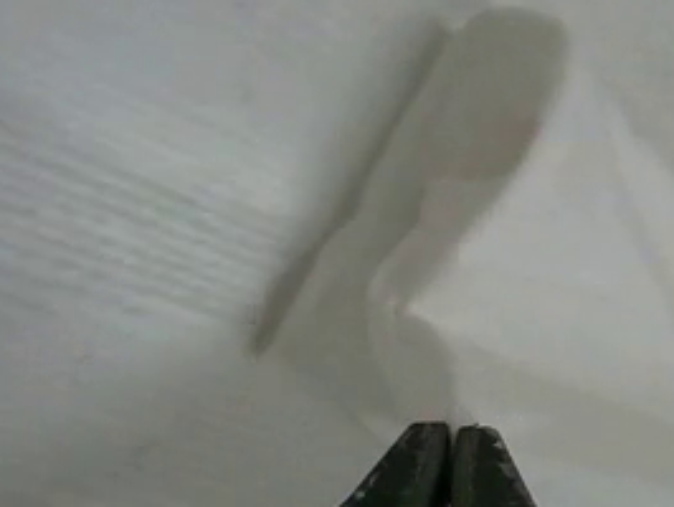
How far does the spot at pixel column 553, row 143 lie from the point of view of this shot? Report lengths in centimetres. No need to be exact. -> 23 centimetres
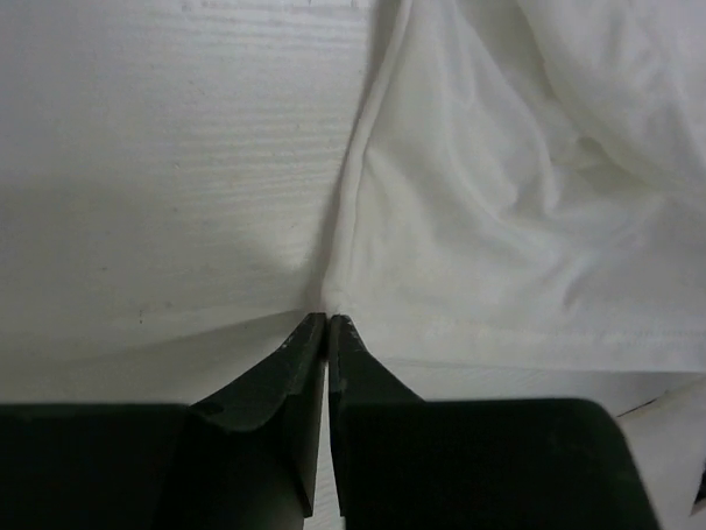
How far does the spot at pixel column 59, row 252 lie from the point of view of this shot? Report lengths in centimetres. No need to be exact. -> 12 centimetres
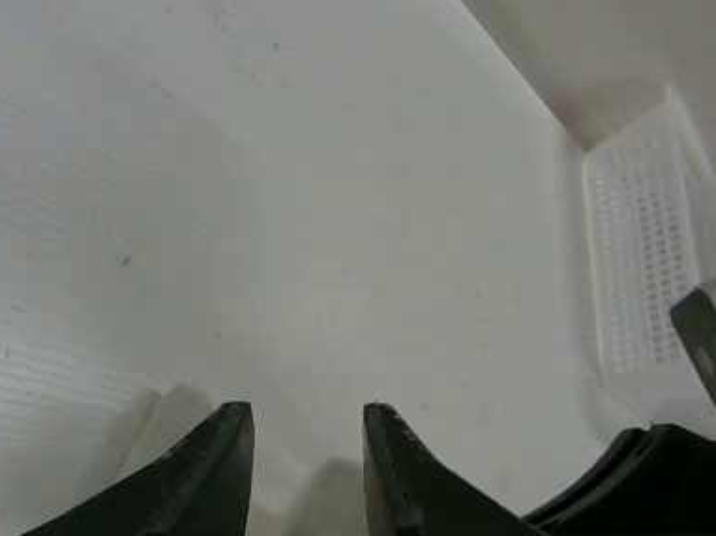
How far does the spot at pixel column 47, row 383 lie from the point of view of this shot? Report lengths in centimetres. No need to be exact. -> 25 centimetres
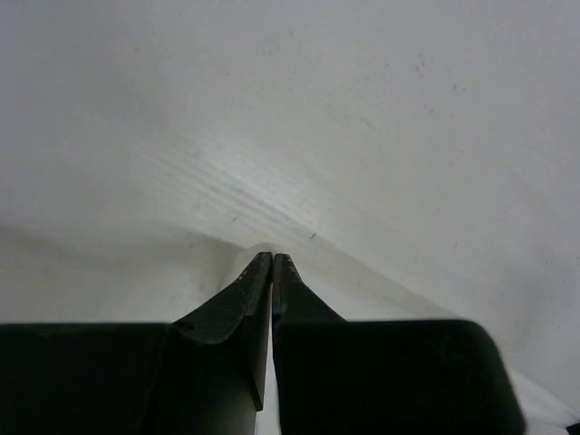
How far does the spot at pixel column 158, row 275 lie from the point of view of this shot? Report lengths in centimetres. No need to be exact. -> 18 centimetres
